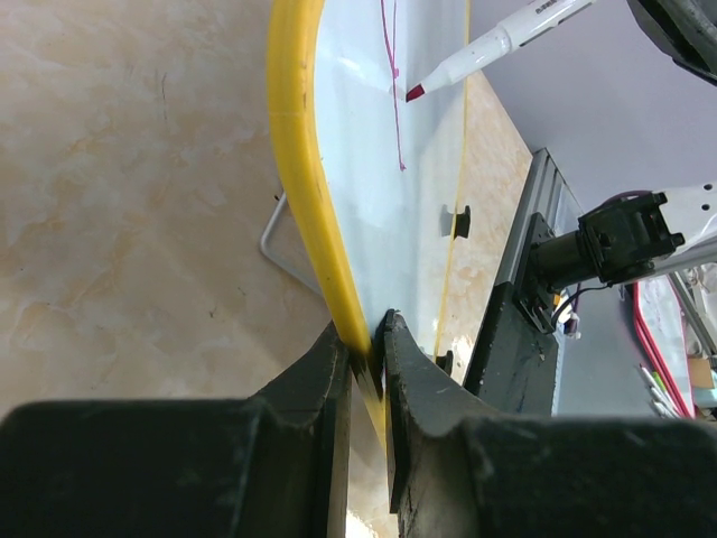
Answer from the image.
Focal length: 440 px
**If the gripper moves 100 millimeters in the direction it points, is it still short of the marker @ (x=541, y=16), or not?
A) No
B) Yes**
A)

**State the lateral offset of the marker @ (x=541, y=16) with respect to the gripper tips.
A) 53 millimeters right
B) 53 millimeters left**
A)

